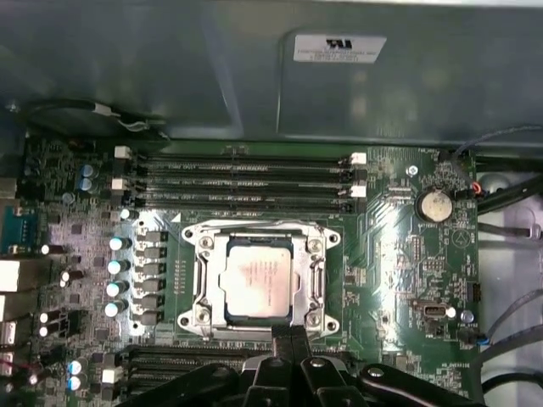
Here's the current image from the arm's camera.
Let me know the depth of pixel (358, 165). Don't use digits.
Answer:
twenty-one centimetres
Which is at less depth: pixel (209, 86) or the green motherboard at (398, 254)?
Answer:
pixel (209, 86)
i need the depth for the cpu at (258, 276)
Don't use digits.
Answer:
twenty-one centimetres
